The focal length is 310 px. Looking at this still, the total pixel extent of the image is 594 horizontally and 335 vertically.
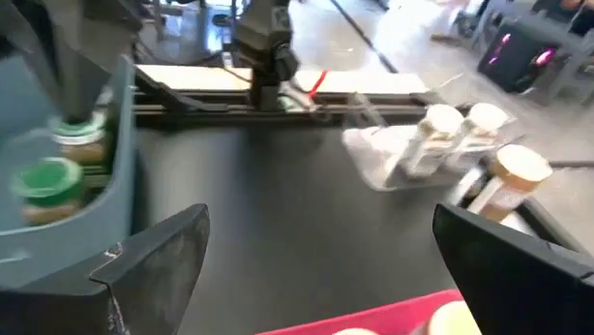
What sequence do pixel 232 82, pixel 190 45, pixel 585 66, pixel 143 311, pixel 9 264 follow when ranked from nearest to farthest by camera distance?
1. pixel 143 311
2. pixel 9 264
3. pixel 232 82
4. pixel 190 45
5. pixel 585 66

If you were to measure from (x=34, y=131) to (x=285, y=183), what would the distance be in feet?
1.136

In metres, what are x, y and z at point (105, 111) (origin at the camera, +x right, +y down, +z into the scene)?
(-0.211, -0.061, 0.347)

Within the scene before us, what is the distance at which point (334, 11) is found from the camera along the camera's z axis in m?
3.490

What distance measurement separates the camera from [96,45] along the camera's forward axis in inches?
7.36

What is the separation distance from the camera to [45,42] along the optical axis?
0.176 metres

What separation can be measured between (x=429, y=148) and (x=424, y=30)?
3686 millimetres

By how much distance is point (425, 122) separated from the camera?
44.8cm

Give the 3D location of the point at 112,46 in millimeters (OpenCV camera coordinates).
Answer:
(-117, -76, 198)

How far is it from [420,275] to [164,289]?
0.359 m

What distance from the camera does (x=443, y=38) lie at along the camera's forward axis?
347.7 centimetres

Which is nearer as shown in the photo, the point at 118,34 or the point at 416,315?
the point at 118,34

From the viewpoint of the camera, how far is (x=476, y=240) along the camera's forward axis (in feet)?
0.280

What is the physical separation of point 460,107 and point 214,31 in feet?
6.655

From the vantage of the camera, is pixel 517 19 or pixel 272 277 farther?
pixel 517 19

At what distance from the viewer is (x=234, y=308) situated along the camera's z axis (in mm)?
313

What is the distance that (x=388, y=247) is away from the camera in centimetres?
39.5
